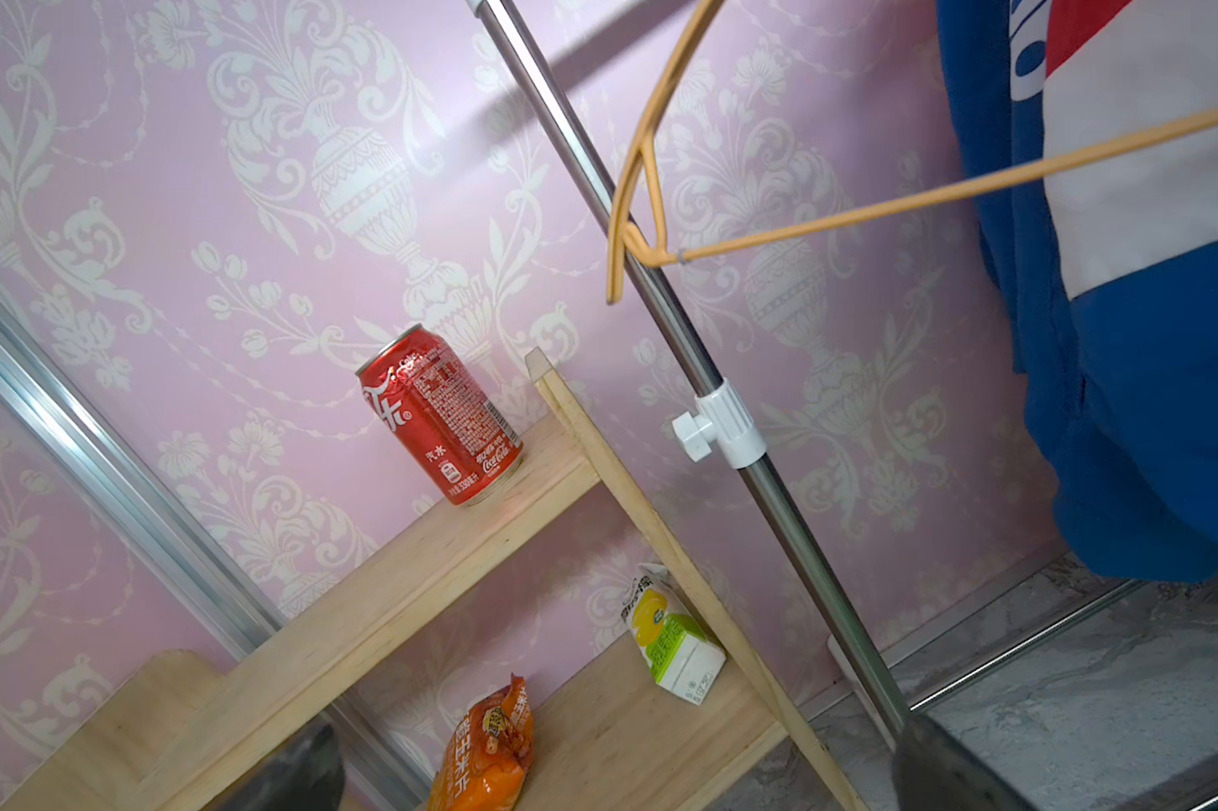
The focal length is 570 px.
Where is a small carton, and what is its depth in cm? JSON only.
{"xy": [685, 658], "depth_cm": 42.0}
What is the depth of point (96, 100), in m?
0.45
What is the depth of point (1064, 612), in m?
0.55
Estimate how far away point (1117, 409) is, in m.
0.25
